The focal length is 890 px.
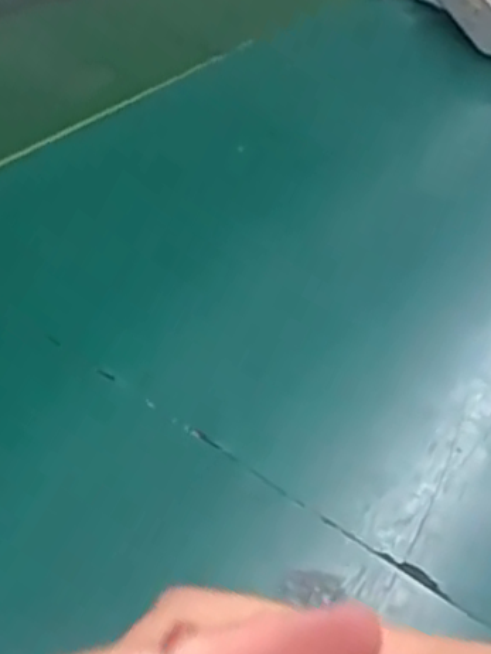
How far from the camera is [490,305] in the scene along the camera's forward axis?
0.908 meters

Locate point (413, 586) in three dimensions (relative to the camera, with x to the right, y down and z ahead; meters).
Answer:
(0.064, 0.098, 0.347)

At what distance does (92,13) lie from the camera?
743 mm

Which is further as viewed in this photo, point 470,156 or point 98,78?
point 470,156

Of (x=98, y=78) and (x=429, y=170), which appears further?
(x=429, y=170)

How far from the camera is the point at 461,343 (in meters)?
0.924

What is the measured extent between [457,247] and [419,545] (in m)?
0.548

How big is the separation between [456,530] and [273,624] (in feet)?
0.923

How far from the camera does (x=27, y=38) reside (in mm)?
672

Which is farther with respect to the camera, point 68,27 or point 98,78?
point 68,27

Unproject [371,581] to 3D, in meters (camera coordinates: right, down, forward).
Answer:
(0.048, 0.096, 0.346)

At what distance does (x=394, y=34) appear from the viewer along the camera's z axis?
756mm

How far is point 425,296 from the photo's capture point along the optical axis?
89.8cm

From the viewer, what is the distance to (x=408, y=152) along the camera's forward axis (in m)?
0.802

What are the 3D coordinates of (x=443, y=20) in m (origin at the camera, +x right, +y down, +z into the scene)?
(0.168, -0.261, 0.746)

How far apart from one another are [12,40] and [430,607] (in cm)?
52.1

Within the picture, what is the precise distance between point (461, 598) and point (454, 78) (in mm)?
510

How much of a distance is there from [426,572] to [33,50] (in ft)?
1.606

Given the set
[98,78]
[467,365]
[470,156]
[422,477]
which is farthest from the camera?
[467,365]

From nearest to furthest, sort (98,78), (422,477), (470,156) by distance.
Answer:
(422,477) < (98,78) < (470,156)

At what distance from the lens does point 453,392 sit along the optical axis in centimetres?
94.0

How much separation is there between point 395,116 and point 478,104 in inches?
2.85

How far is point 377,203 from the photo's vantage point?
0.843 metres
